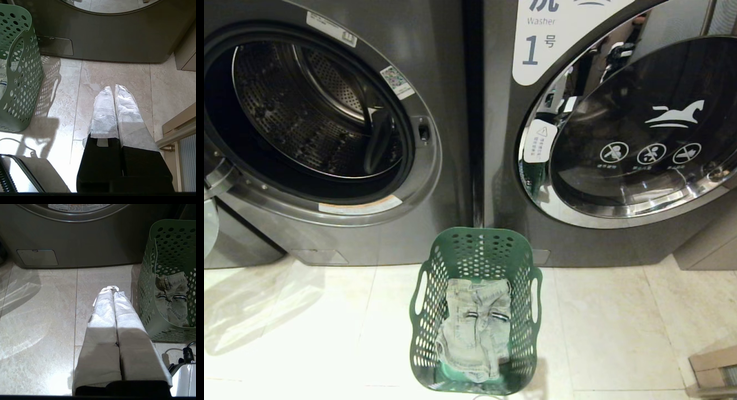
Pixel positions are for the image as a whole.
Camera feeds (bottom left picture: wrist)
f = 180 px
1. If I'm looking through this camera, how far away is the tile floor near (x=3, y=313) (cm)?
Roughly 76.7 cm.
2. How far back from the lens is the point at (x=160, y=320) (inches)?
Roughly 18.2 in.
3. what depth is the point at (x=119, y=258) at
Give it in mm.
Roughly 822 mm.
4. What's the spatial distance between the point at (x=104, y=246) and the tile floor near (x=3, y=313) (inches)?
Roughly 20.6 in.
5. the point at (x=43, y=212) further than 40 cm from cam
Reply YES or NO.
YES.
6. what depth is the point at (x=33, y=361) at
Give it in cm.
Roughly 68.3 cm.
